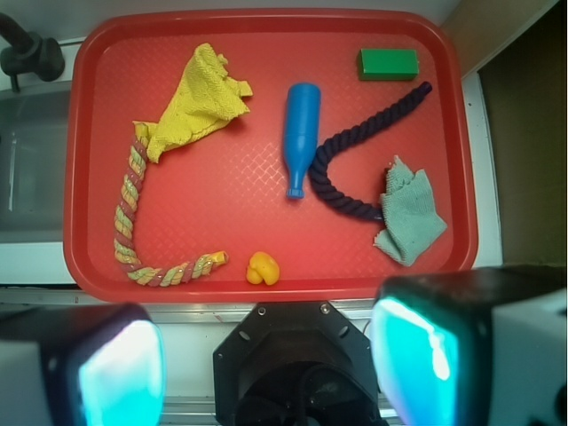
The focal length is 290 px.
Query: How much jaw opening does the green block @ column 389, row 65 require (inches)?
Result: 1.2
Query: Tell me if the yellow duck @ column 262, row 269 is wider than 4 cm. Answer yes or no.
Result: no
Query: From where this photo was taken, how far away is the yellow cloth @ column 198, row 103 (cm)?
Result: 27.1
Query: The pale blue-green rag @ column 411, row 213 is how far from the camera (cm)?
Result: 26.8
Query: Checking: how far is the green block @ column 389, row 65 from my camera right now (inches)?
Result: 11.0
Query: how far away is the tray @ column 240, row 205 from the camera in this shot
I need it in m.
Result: 0.278
